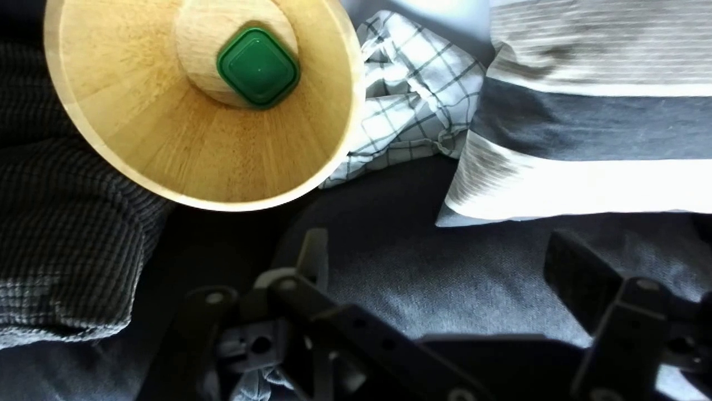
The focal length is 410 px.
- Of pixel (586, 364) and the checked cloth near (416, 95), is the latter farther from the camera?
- Yes.
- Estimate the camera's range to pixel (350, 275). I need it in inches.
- 21.8 in.
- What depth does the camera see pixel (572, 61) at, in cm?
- 37.8 cm.
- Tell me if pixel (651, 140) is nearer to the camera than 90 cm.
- Yes.
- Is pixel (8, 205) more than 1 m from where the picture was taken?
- No.
